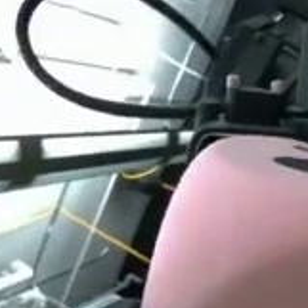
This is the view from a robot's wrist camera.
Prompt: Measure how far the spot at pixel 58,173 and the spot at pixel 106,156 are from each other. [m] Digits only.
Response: 0.36

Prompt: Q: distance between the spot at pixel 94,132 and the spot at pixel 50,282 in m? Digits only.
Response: 2.29

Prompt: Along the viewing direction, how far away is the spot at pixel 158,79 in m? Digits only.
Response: 4.91

